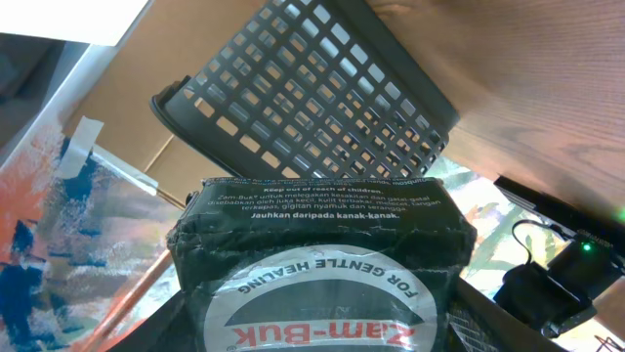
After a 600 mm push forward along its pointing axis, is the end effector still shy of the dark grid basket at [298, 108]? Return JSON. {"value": false}
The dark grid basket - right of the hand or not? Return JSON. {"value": false}
